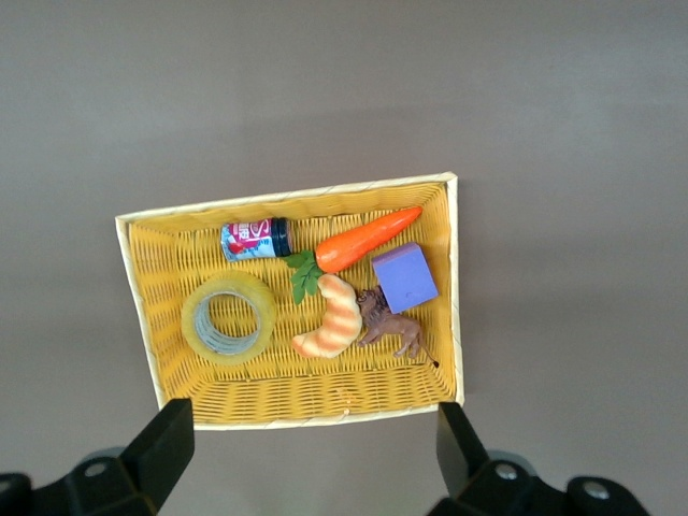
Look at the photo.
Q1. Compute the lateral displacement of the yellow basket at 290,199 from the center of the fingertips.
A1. 49 mm left

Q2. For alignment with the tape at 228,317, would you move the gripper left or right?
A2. left

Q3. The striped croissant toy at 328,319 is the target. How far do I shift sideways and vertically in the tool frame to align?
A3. 9 mm left, then 60 mm down

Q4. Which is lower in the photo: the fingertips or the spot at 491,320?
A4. the fingertips

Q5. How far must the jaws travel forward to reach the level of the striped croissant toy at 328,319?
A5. 366 mm

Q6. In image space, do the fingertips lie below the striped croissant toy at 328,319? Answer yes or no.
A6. yes

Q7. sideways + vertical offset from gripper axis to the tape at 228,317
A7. 145 mm left, then 65 mm down

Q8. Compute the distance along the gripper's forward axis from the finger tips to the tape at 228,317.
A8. 396 mm

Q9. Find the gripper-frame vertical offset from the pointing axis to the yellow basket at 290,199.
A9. 91 mm up

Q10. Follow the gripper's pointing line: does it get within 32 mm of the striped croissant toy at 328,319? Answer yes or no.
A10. no

